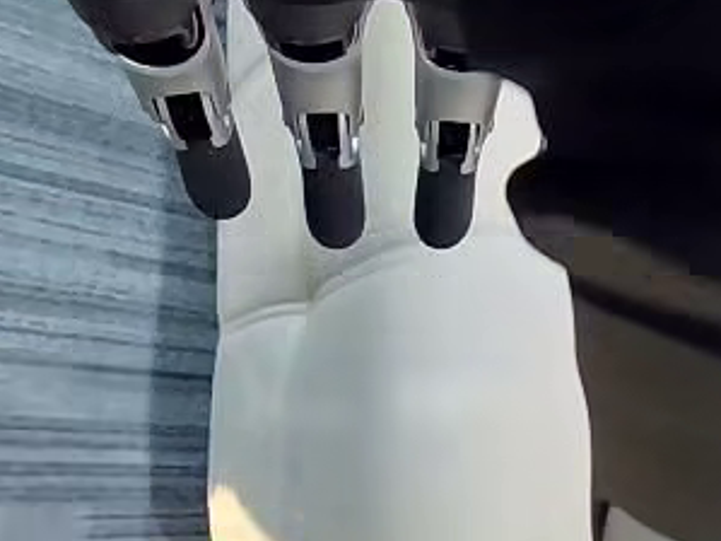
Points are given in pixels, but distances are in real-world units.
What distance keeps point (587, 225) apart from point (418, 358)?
1.047 ft

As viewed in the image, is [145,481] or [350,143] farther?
[145,481]

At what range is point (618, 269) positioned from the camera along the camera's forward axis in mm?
65

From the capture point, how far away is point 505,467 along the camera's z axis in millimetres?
336

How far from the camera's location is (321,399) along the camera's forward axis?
45.9 centimetres

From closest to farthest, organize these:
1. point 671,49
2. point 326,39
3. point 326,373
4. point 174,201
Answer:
point 671,49 → point 326,39 → point 326,373 → point 174,201

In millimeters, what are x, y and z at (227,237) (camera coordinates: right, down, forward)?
(-109, -26, 646)

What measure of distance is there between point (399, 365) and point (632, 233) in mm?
333

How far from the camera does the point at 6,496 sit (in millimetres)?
565

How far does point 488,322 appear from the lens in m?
0.358

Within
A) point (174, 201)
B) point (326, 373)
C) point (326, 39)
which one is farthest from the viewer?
point (174, 201)

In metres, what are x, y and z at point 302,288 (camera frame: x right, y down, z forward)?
(-0.039, 0.014, 0.526)

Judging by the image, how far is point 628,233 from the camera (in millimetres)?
62

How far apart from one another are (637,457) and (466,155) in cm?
10.5

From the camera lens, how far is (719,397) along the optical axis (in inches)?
2.43

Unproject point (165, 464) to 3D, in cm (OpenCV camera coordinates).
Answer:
(-15.5, 15.8, 61.0)

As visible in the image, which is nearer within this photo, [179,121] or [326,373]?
[179,121]

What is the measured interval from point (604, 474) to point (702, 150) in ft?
0.124

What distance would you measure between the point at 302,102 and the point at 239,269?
458mm

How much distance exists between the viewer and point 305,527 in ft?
1.501

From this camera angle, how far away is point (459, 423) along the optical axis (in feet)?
1.150

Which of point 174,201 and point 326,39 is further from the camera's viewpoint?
point 174,201
